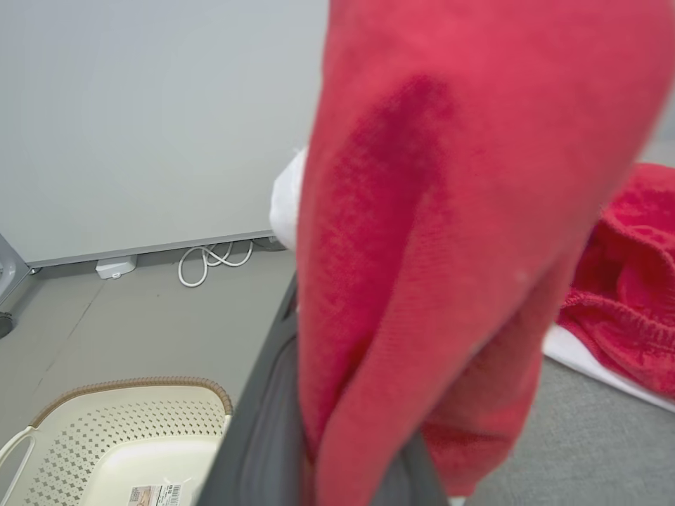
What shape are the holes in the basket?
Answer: They are small and roundish.
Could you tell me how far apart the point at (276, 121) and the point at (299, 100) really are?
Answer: 6.4 centimetres
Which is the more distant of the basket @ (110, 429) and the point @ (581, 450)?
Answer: the basket
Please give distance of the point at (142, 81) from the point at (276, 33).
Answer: 26.8 centimetres
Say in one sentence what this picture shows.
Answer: A piece of red fabric hangs close to the camera in front of a dark gripper, with a cream basket on the grey floor and more red and white cloth to the right.
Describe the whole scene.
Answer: Red cloth fills much of the view and hides part of a dark gripper. A cream basket with a brown rim stands on a grey floor at the lower left, and a white cable lies by a pale upright panel behind it. On the right, more red and white cloth rests on a grey surface.
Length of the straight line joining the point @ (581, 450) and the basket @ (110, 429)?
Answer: 62.4 centimetres
